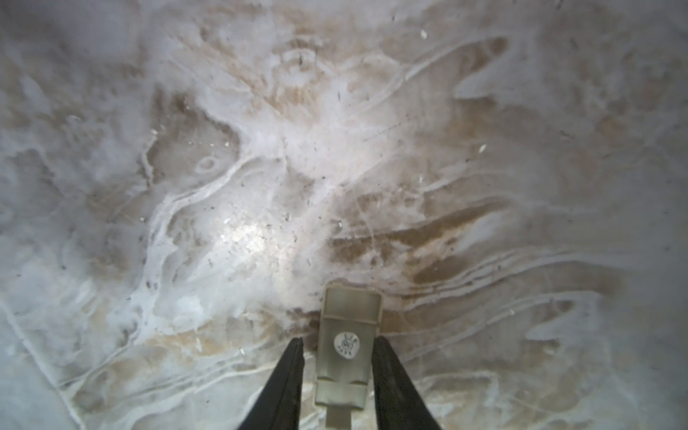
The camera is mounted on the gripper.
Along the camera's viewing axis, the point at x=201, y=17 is 7.9 cm out.
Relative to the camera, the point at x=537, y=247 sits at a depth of 9.1 cm.
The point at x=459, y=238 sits 9.1 cm from the camera.
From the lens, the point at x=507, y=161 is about 8.5 cm away.
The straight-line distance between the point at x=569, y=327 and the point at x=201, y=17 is 17.3 cm.
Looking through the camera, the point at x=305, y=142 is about 8.6 cm away.
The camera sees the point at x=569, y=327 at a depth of 9.7 cm.
